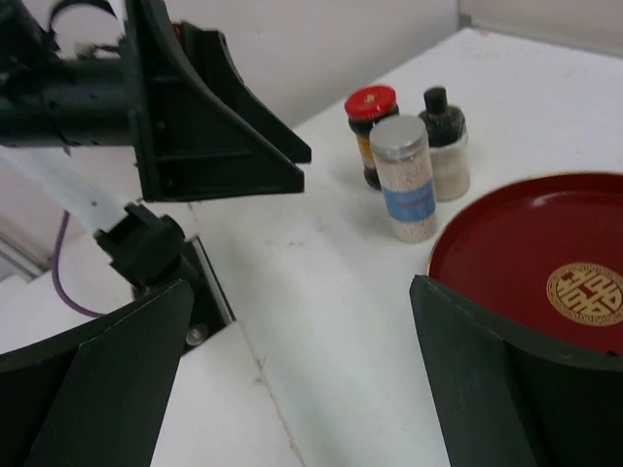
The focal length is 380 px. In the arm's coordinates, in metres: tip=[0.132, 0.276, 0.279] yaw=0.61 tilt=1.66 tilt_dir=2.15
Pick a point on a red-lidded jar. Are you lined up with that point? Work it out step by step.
Red-lidded jar: pixel (371, 104)
Spot straight below the gripper: (402, 465)
Error right in the image ≈ 0.045 m (as if seen from straight overhead; perspective puts the point's pixel left of the landing spot)
Error up in the image ≈ 0.356 m
Image right, in the arm's axes = (cos(yaw), sin(yaw)) = (cos(0.61), sin(0.61)) = (0.820, 0.573)
Image up, in the arm's axes = (-sin(yaw), cos(yaw)) = (-0.573, 0.820)
Move = error right * image right + error up * image up = 0.045 * (0.820, 0.573) + 0.356 * (-0.573, 0.820) = (-0.167, 0.318) m
Goal = tip + move = (0.132, 0.276) + (-0.167, 0.318) = (-0.035, 0.594) m
Length of the move = sqrt((-0.167)^2 + 0.318^2) = 0.359 m
Lined up (within 0.02 m)? 0.359 >= 0.02, so no
